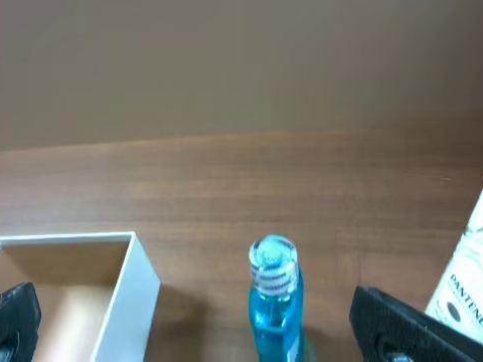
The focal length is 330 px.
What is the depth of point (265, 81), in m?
0.56
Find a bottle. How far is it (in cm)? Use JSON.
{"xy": [277, 276], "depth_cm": 20.5}
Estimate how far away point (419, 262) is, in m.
0.37
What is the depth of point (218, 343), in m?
0.34
